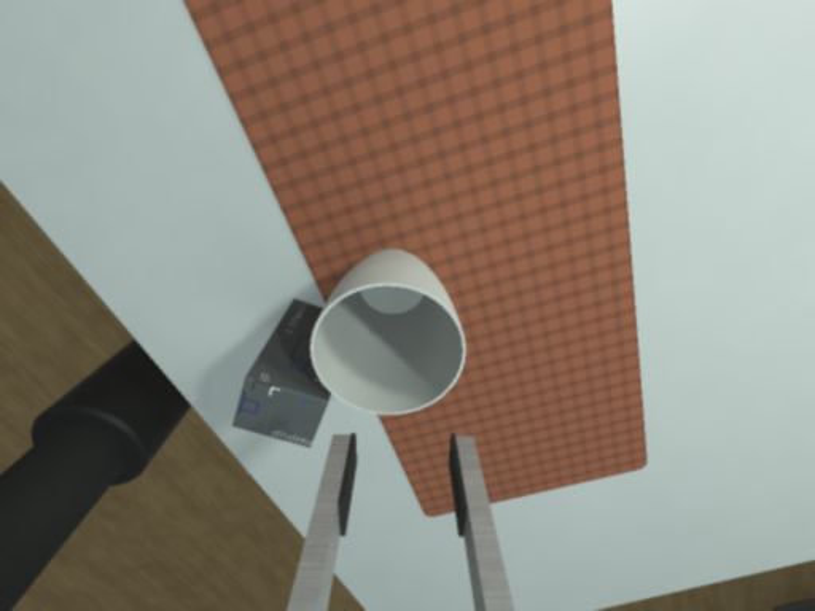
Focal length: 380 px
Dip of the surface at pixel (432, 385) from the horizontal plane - 88 degrees
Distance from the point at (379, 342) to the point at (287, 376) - 7 centimetres
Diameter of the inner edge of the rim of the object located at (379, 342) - 7 centimetres
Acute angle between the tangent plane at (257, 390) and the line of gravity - 89 degrees
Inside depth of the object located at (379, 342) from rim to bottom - 9 centimetres
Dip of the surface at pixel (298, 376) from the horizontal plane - 90 degrees
